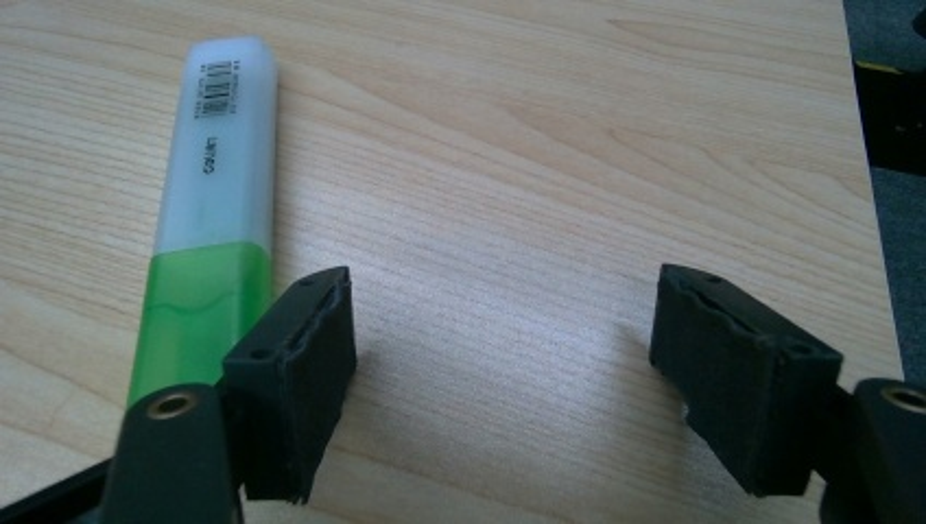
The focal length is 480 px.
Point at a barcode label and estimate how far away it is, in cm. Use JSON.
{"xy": [217, 94], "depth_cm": 12.7}
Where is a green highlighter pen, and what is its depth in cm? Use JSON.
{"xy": [206, 293], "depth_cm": 9.7}
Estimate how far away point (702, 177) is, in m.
0.132
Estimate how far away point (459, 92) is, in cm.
15.0
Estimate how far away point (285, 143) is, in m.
0.140
